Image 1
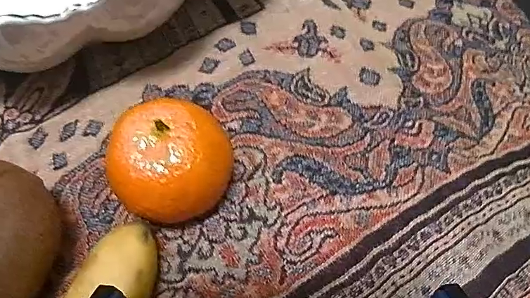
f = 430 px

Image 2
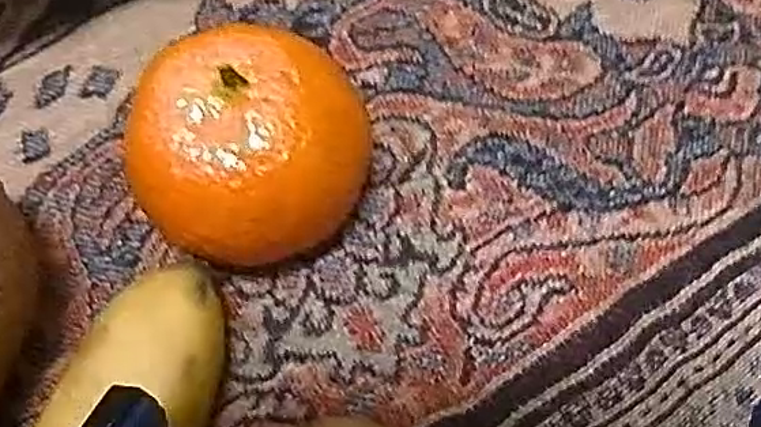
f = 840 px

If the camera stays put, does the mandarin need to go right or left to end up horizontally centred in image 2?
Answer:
Right.
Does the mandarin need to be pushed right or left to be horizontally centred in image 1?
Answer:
Right.
